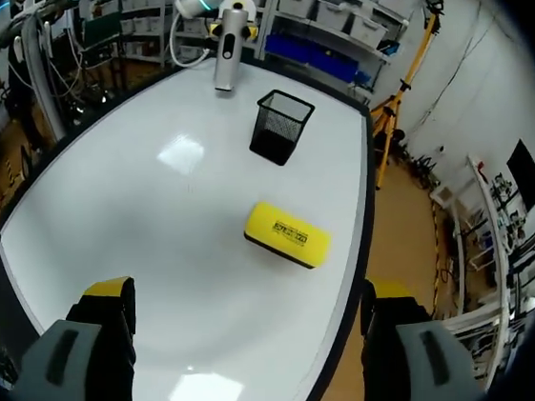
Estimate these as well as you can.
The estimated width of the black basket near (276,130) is 0.072 m.
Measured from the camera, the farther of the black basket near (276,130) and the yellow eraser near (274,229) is the black basket.
